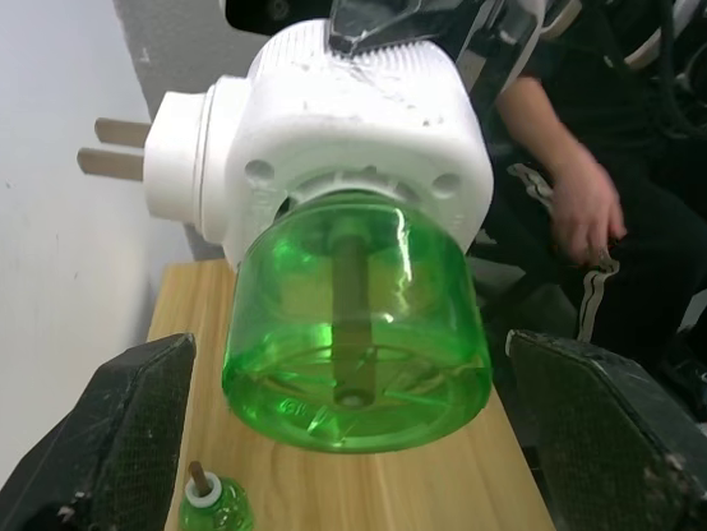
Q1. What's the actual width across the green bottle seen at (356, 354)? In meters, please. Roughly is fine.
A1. Probably around 0.05 meters.

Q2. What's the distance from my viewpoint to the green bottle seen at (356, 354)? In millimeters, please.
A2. About 86 millimeters from the camera.

